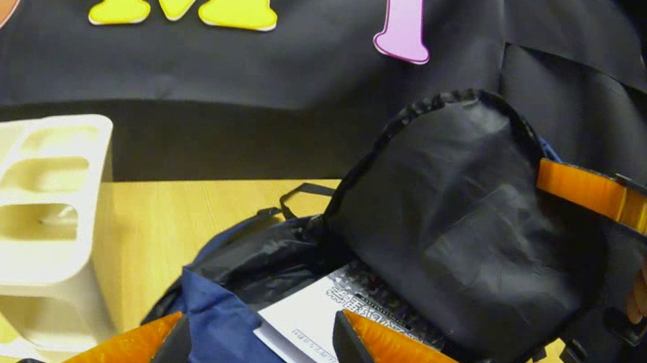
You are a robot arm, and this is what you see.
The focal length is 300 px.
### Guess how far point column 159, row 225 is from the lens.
around 35.9 cm

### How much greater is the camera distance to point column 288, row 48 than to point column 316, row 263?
around 15.8 cm

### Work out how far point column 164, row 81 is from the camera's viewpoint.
around 41.2 cm

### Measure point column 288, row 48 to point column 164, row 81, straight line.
around 23.5 cm

